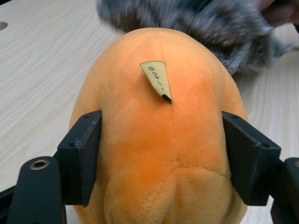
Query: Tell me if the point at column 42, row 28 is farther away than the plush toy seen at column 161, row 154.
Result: Yes.
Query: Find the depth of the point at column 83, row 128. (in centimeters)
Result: 7.7 centimeters.
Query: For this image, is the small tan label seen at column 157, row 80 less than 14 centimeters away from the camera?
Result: Yes.
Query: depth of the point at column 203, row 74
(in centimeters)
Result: 8.4 centimeters.
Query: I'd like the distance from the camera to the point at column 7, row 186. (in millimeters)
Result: 163 millimeters.
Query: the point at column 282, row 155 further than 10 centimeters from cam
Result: Yes.
